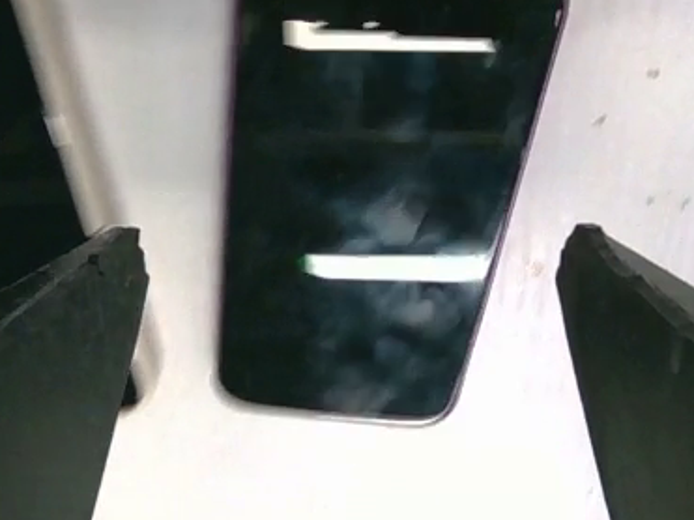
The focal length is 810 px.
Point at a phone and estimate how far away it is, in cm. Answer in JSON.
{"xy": [397, 21], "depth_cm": 17.9}
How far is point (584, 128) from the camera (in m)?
0.200
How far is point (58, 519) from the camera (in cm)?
10.8
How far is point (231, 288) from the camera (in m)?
0.219
